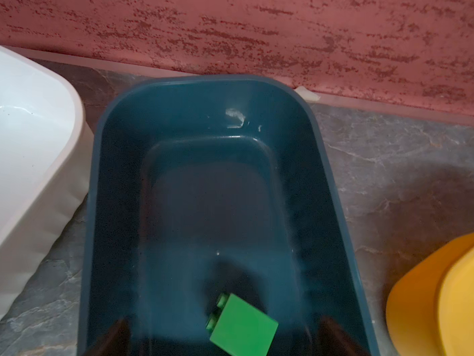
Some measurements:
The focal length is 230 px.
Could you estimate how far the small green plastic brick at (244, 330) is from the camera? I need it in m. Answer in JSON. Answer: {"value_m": 0.156}
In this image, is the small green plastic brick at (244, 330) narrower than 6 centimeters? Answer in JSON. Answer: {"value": true}
